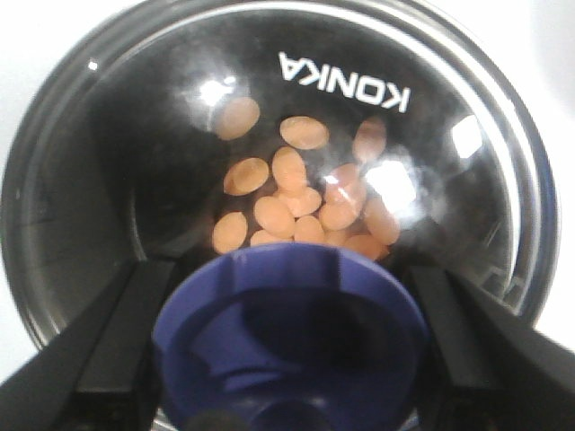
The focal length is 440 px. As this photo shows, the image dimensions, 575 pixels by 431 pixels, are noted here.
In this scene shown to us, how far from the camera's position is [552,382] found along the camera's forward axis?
0.065 metres

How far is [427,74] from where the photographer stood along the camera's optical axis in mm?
156

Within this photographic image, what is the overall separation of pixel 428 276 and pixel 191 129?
152mm

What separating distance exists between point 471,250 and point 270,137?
4.35 inches

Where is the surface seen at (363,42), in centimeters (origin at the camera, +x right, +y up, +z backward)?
(2.6, 5.4, -15.6)

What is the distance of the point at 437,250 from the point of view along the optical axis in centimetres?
20.8

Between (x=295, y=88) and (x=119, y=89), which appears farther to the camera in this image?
(x=295, y=88)

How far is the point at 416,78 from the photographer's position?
0.162m

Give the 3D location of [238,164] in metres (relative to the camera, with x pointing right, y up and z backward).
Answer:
(-0.026, 0.016, -0.232)

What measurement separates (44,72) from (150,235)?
0.324ft

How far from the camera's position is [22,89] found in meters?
0.225

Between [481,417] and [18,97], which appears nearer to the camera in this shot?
[481,417]

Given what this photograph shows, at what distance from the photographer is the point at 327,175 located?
9.14 inches

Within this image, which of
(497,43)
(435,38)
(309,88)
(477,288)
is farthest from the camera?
(497,43)

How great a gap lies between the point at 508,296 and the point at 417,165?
70 millimetres

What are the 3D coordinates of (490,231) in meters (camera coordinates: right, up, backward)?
(0.077, -0.014, -0.169)

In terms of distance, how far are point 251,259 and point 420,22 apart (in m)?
0.103

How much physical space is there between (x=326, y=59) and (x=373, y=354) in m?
0.128

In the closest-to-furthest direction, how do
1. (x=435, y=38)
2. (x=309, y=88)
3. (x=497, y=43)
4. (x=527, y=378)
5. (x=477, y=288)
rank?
1. (x=527, y=378)
2. (x=477, y=288)
3. (x=435, y=38)
4. (x=309, y=88)
5. (x=497, y=43)

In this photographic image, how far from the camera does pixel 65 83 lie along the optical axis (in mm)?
146

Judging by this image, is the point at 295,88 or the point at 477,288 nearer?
the point at 477,288

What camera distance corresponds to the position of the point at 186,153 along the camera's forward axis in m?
0.224

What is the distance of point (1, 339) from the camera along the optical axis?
0.809 feet
